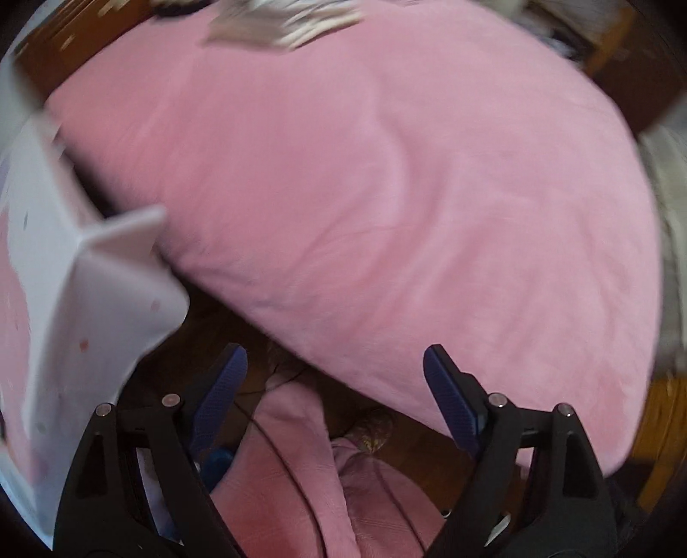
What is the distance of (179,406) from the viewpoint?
0.07 meters

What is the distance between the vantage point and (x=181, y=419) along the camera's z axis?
0.222 ft

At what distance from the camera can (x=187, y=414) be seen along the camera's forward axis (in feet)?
0.23

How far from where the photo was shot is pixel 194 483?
42 millimetres
